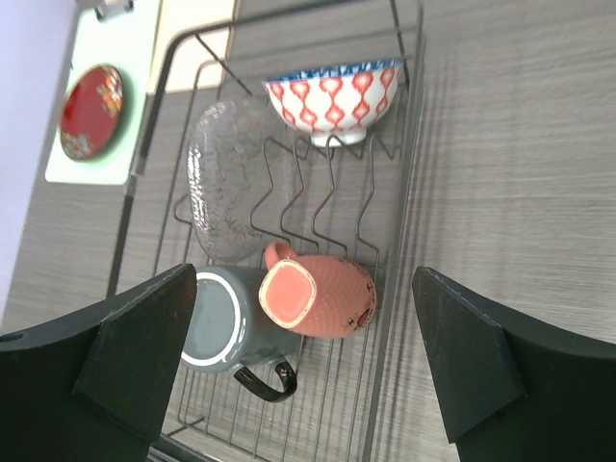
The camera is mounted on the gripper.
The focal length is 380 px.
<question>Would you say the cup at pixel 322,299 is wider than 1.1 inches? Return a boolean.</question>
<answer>True</answer>
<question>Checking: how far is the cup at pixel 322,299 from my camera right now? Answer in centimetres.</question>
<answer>25.3 centimetres.</answer>
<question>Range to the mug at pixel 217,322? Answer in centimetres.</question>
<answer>28.4 centimetres.</answer>
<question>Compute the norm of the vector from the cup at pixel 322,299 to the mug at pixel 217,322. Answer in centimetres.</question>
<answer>8.8 centimetres.</answer>
